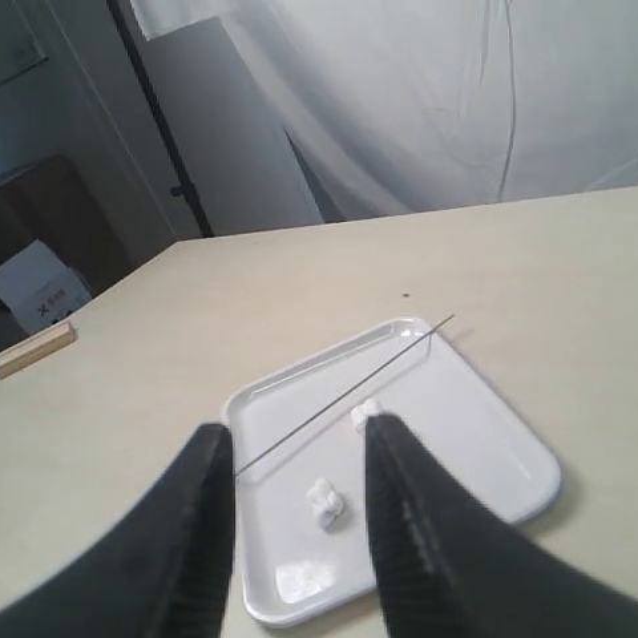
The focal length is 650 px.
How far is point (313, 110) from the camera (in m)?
1.119
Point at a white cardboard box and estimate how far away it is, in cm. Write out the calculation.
Position in the image: (35, 285)
Opposite edges: (10, 309), (67, 266)
Apparent span = sqrt((67 - 10)**2 + (309 - 266)**2) = 71 px
Real span ~ 19.6 cm
Depth = focal length * real span / apparent span = 650 * 19.6 / 71 = 179.4 cm
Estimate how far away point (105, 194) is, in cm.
201.7
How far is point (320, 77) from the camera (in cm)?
103.0
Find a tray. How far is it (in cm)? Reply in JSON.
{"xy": [303, 570], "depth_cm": 38.3}
